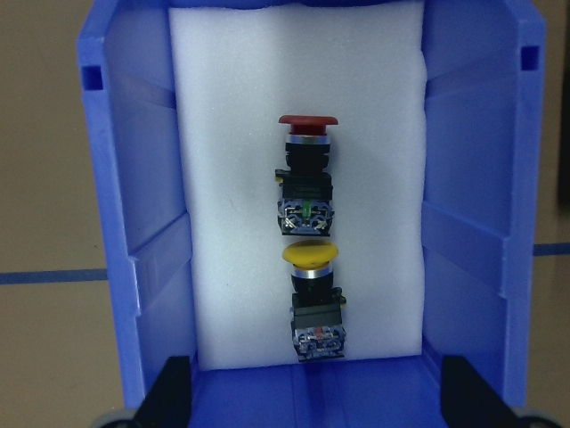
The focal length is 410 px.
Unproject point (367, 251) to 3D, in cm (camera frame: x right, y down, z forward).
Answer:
(5.9, 2.6, 30.2)

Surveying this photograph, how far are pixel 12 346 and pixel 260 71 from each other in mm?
300

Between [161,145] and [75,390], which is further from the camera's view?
[75,390]

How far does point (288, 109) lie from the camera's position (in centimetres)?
28.5

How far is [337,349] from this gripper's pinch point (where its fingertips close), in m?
0.13

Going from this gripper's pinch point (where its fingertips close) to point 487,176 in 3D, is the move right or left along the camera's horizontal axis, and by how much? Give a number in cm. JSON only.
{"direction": "right", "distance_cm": 8.9}

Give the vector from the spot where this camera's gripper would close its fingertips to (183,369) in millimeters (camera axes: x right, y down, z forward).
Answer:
(-47, -7, -24)

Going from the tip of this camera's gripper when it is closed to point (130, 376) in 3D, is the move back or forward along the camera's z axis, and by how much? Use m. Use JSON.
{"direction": "forward", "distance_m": 0.039}

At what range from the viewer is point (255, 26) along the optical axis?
0.902ft

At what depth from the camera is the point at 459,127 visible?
235mm

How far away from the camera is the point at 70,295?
1.095 ft

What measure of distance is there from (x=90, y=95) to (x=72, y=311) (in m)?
0.22

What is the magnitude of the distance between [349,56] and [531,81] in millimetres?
129

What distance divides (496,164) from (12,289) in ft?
1.18

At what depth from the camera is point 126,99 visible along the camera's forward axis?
19.9 centimetres

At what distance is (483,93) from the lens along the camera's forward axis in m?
0.21

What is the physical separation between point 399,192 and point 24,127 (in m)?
0.28

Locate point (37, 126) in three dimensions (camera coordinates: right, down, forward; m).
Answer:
(-0.188, -0.067, 0.310)

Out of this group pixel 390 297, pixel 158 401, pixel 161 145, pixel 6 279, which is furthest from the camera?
pixel 6 279

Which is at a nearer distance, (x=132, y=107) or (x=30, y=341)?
(x=132, y=107)

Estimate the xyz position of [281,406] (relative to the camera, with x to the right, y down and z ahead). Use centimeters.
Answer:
(-0.4, 12.8, 27.7)

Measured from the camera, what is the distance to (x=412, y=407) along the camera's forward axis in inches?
10.53

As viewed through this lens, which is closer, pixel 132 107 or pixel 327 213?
pixel 132 107

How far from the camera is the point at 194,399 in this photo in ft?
0.95

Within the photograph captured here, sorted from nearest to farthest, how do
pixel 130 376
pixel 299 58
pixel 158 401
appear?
pixel 158 401
pixel 130 376
pixel 299 58

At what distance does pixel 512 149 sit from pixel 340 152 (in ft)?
0.41

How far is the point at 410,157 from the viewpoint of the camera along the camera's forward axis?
0.29 meters
